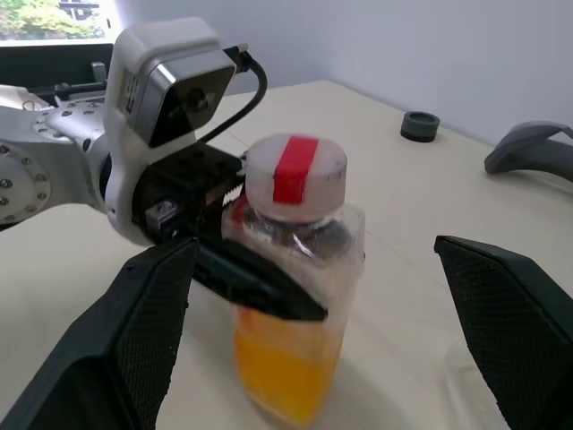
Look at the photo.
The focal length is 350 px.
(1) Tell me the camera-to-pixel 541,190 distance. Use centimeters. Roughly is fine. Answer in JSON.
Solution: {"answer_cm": 49}
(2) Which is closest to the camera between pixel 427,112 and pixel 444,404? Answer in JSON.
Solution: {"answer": "pixel 444,404"}
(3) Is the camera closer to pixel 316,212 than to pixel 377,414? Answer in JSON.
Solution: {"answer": true}
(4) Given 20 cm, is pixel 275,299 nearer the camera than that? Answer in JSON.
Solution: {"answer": true}
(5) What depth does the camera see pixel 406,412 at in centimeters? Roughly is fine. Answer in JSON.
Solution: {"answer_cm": 24}
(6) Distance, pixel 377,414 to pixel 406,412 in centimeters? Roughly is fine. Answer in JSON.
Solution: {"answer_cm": 2}
